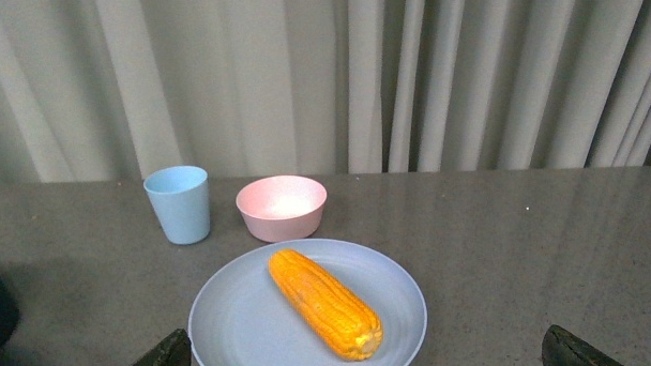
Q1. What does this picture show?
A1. A yellow-orange ear of corn lies on a pale plate on a dark tabletop, with a light blue cup and a pink bowl behind it and a pale curtain in the background.

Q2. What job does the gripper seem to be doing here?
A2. Possibly picking up or placing the corn on the plate

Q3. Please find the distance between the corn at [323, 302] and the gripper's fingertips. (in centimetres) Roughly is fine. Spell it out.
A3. Twenty-nine centimetres

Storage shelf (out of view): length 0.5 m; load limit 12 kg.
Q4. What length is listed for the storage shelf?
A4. The storage shelf is listed as 0.5 m long.

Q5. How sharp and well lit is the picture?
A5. Fairly sharp, with soft, even light

